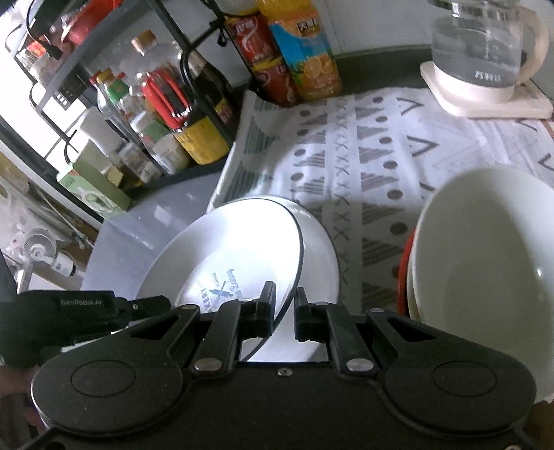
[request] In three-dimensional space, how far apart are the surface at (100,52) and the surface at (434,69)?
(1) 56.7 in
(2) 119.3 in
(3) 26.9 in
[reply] (3) 26.9 in
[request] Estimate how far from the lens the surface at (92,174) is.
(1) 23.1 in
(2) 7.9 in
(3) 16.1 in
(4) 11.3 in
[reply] (3) 16.1 in
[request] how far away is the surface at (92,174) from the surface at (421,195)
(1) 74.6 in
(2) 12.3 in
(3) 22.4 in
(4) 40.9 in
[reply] (3) 22.4 in
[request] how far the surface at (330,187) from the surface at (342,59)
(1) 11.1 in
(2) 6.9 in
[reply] (1) 11.1 in
